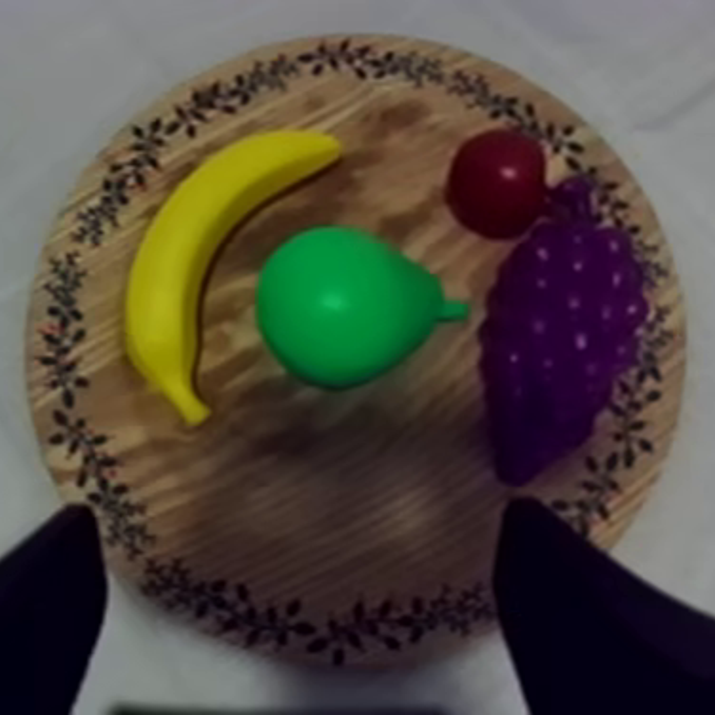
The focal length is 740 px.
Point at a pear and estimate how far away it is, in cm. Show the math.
Pixel: (345, 305)
Edge pixels: (299, 233), (395, 366)
Size in the image = sqrt((395 - 299)^2 + (366 - 233)^2) = 164 px
Physical size: about 6.4 cm
Depth = focal length * physical size / size in the image = 740 * 6.4 / 164 = 28.9 cm
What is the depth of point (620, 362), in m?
0.27
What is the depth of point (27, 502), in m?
0.32
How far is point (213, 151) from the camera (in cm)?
35.4
